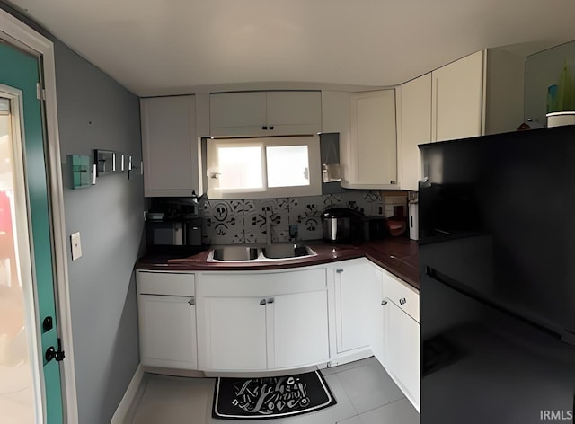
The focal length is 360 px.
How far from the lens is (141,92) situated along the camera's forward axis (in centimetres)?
255

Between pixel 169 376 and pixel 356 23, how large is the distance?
8.45 ft

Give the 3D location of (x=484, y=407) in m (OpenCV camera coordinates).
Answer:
(0.67, 0.66, 1.21)

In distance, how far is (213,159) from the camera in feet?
9.52

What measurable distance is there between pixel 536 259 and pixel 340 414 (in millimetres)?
1719

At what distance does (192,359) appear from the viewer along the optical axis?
2535 millimetres

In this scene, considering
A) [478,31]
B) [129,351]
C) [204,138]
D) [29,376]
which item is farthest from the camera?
[204,138]

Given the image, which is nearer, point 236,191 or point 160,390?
point 160,390

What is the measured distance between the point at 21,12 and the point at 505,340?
202 centimetres

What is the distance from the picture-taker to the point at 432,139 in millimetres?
2355

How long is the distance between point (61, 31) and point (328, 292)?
212cm

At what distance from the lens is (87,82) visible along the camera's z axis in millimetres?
1838

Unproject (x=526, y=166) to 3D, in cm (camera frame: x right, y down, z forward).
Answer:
(66, -13, 99)

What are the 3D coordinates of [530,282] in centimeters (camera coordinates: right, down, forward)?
(67, 20, 99)

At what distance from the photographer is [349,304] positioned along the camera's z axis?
2.63 metres

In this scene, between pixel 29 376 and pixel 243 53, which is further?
pixel 243 53

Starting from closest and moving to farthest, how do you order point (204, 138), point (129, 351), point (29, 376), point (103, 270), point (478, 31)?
1. point (29, 376)
2. point (478, 31)
3. point (103, 270)
4. point (129, 351)
5. point (204, 138)

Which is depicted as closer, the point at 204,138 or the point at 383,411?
the point at 383,411

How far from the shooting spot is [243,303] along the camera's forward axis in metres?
2.48

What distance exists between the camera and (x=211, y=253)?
2758mm

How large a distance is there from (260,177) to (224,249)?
2.16 feet

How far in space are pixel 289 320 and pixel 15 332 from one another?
1.63m

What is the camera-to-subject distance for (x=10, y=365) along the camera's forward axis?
124 cm
